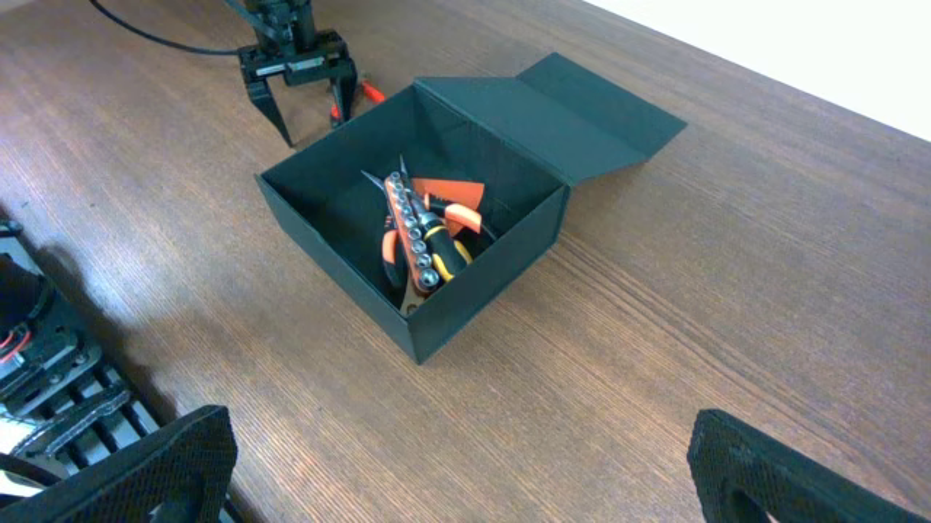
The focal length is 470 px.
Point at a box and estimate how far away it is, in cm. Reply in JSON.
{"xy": [534, 131], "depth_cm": 46.3}
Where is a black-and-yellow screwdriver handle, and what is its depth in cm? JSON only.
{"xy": [447, 252], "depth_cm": 40.4}
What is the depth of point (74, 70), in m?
0.62
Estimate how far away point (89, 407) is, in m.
0.35
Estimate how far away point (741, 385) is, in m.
0.38
